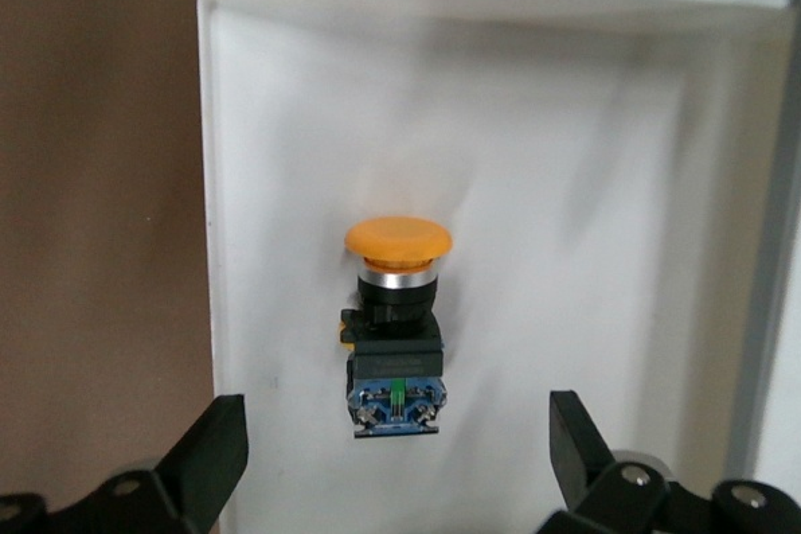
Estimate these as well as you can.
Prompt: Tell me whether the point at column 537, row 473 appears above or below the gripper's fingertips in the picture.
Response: below

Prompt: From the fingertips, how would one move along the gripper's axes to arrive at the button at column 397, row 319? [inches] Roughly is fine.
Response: left by 0 in, then up by 1 in, then forward by 1 in

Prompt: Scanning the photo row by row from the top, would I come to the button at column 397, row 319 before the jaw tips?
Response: yes

